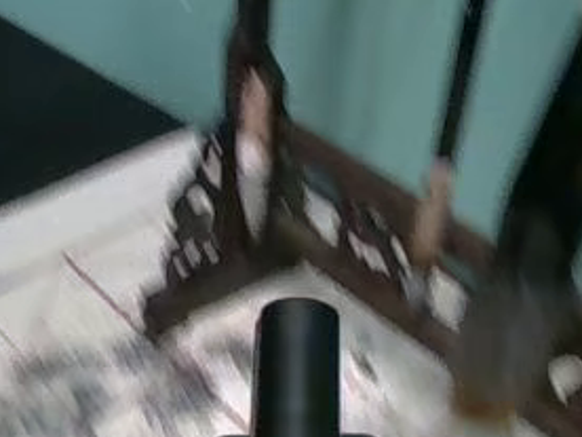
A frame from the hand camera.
In camera coordinates, the held marker @ x=296, y=419 has a depth of 16.4 centimeters.
In camera coordinates, the point at x=1, y=397 has a depth of 34.9 centimeters.
In camera coordinates, the point at x=45, y=233 has a depth of 43.6 centimeters.
In camera coordinates, the point at x=315, y=49 has a depth of 44.5 centimeters.
In camera coordinates, the point at x=570, y=188 has a depth of 21.9 centimeters.
In camera coordinates, the point at x=199, y=39 has a depth of 50.6 centimeters.
